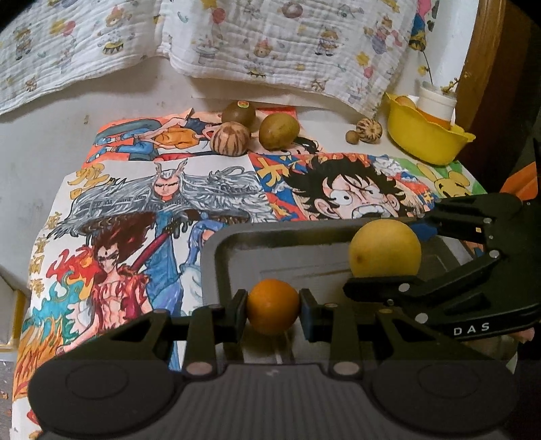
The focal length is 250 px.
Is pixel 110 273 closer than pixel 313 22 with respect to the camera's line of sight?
Yes

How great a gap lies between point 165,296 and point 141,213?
9.5 centimetres

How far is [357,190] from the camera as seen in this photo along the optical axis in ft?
1.029

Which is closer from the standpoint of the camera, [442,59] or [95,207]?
[95,207]

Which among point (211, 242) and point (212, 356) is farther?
point (211, 242)

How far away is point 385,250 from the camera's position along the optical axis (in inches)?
6.16

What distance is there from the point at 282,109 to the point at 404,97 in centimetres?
26.5

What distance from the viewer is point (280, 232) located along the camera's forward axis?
22.4cm

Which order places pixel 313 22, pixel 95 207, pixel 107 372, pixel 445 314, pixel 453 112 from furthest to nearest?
pixel 453 112 > pixel 313 22 > pixel 95 207 > pixel 445 314 > pixel 107 372

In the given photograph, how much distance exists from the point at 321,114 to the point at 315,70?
11.2 cm

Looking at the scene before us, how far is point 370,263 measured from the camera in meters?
0.162

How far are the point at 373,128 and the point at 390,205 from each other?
20.9cm

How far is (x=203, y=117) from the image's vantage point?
1.334 ft

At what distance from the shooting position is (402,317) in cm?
8.6

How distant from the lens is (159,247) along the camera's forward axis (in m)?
0.198

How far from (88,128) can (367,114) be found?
1.834 ft

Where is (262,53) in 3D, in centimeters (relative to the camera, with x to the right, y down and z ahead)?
(-1.8, -29.7, 33.6)

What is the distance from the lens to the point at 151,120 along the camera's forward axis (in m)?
0.371

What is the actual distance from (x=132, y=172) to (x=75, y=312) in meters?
0.185

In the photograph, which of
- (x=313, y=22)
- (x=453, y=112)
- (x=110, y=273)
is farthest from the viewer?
(x=453, y=112)

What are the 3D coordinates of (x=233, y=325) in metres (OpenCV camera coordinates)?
(-0.017, 0.039, 0.103)

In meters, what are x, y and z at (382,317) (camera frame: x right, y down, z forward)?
(0.043, 0.033, 0.088)

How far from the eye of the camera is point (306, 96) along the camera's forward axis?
1.412 ft
